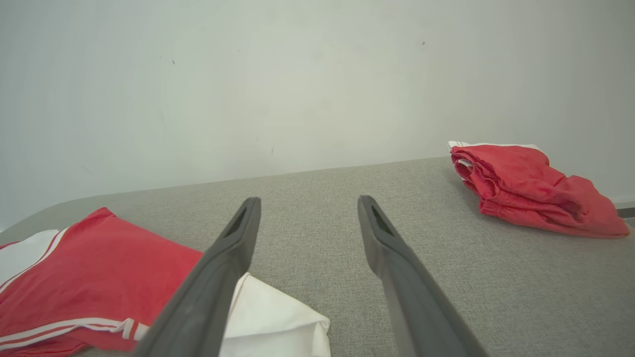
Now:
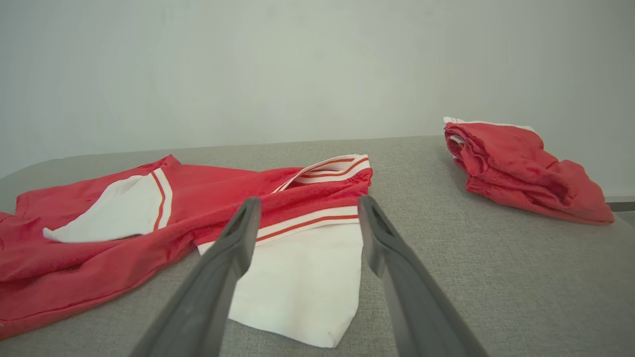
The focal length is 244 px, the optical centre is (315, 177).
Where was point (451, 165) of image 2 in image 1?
[461, 187]
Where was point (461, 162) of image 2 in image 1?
[471, 184]
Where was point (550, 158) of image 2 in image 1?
[558, 175]
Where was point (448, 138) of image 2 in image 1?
[456, 161]
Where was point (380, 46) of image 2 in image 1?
[379, 77]
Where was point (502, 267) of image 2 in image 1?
[526, 290]
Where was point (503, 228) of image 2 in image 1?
[522, 249]
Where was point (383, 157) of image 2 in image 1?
[394, 183]
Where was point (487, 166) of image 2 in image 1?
[499, 189]
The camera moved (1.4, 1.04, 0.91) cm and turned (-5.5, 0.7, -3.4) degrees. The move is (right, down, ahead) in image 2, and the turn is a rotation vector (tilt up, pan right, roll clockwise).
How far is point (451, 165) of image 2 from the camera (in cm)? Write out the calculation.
Match in image 1: (461, 187)
Lens distortion: small
Corrected for the turn = (461, 187) rotated by (5.5, -0.7, 3.4) degrees = (457, 172)
Parallax in y = 172 - 165 = 7 px, too small to triangulate
Depth by eye ≈ 33.5 cm
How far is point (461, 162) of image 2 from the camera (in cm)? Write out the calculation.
Match in image 1: (471, 184)
Lens distortion: small
Corrected for the turn = (471, 184) rotated by (5.5, -0.7, 3.4) degrees = (467, 170)
Parallax in y = 170 - 162 = 8 px, too small to triangulate
Depth by eye ≈ 32.0 cm
